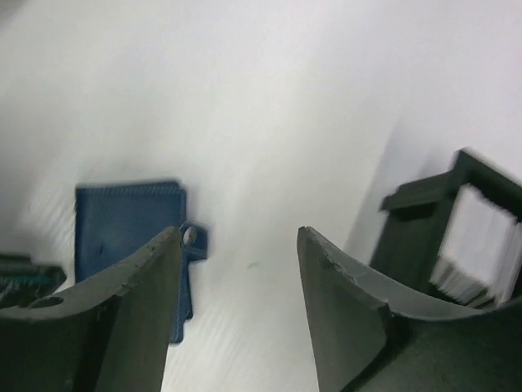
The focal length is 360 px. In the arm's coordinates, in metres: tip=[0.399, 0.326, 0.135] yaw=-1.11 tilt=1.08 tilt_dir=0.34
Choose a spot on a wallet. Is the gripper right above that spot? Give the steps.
Wallet: at (127, 212)
Spot straight below the gripper: (205, 243)
Error right in the image ≈ -0.054 m
Error up in the image ≈ 0.019 m
Image right, in the arm's axes = (cos(yaw), sin(yaw)) = (cos(-1.11), sin(-1.11)) = (0.445, -0.896)
Image up, in the arm's axes = (-sin(yaw), cos(yaw)) = (0.896, 0.445)
Move = error right × image right + error up × image up = -0.054 × (0.445, -0.896) + 0.019 × (0.896, 0.445) = (-0.007, 0.057) m
Goal = tip + move = (0.399, 0.326) + (-0.007, 0.057) = (0.392, 0.383) m
Length of the move = √((-0.007)² + 0.057²) = 0.057 m
Lined up (within 0.02 m)? 0.057 ≥ 0.02, so no
